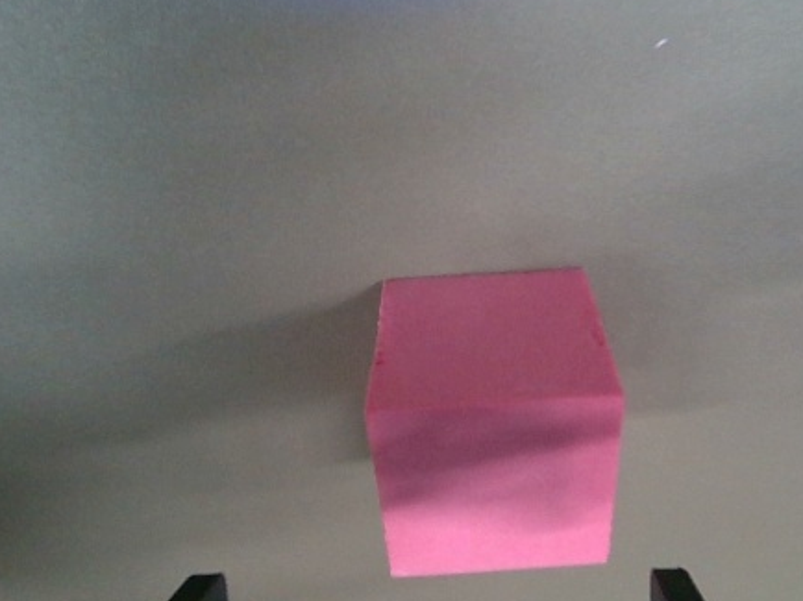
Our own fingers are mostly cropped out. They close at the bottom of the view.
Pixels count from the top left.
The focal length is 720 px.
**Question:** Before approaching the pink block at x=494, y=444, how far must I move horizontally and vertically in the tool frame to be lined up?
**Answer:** 12 mm to the right, 30 mm up

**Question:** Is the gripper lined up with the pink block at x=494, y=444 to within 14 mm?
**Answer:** no

